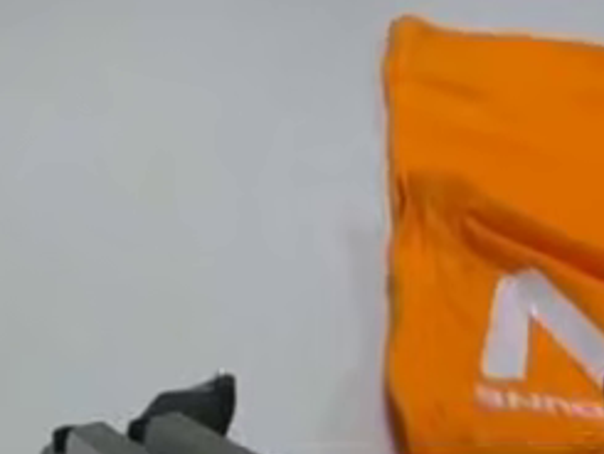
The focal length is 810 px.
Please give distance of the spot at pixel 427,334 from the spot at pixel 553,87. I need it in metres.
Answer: 0.214
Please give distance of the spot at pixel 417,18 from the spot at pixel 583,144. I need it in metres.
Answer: 0.145
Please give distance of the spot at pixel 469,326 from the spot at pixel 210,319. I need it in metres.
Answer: 0.090
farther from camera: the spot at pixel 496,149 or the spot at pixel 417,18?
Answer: spot at pixel 417,18
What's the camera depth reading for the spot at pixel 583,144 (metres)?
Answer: 0.385
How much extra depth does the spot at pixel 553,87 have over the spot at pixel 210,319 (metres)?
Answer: 0.146
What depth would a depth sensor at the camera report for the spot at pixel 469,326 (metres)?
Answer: 0.282
